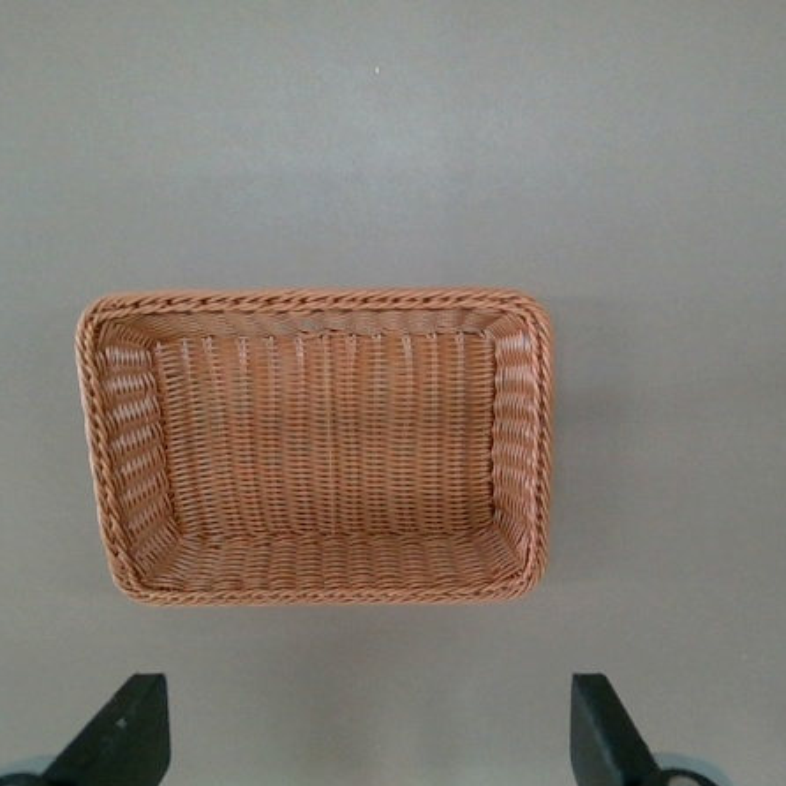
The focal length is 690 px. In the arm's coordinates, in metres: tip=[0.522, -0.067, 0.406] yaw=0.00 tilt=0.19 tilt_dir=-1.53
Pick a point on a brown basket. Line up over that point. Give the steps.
Brown basket: pixel (296, 444)
Spot straight below the gripper: (396, 372)
Error right in the picture ≈ -0.084 m
Error up in the picture ≈ -0.058 m
Picture right, in the arm's axes = (cos(yaw), sin(yaw)) = (cos(0.00), sin(0.00)) = (1.000, 0.000)
Picture up, in the arm's axes = (-sin(yaw), cos(yaw)) = (0.000, 1.000)
Move = error right × picture right + error up × picture up = -0.084 × (1.000, 0.000) + (-0.058) × (0.000, 1.000) = (-0.084, -0.058) m
Target = tip + move = (0.522, -0.067) + (-0.084, -0.058) = (0.438, -0.125) m
Length of the move = √((-0.084)² + (-0.058)²) = 0.102 m
Lined up before moving (within 0.02 m)? 0.102 ≥ 0.02, so no
